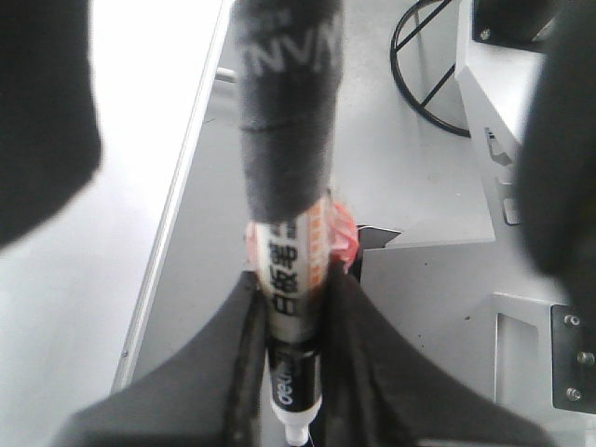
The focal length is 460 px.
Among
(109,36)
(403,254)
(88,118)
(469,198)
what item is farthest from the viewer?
(469,198)

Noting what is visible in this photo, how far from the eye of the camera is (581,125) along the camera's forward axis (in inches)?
2.90

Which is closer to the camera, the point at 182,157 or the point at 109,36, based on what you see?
the point at 109,36

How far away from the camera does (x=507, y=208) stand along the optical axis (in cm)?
53.2

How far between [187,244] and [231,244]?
0.338ft

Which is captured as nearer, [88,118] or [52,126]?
[52,126]

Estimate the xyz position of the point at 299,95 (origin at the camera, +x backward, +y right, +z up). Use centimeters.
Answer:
(-7.5, 0.0, 1.8)

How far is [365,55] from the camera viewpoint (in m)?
1.333

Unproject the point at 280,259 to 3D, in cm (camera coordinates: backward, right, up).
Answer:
(-9.8, -0.4, -1.2)

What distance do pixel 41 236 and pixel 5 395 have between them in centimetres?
10.4

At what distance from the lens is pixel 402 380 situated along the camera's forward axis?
0.070 meters

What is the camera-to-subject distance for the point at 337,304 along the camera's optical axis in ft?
0.324

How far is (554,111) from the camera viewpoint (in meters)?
0.078

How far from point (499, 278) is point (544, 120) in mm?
522

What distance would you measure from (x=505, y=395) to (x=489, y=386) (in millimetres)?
26

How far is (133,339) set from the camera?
38.6cm

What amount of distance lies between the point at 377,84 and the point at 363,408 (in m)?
1.309

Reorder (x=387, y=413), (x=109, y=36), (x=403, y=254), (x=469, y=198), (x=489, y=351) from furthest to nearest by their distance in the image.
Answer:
1. (x=469, y=198)
2. (x=403, y=254)
3. (x=489, y=351)
4. (x=109, y=36)
5. (x=387, y=413)

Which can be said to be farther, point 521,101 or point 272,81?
point 521,101

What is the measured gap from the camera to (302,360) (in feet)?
0.382

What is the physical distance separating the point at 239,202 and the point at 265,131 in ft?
3.519

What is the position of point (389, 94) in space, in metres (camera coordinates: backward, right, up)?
(-1.300, 0.258, 0.307)

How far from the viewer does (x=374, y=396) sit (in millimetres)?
68
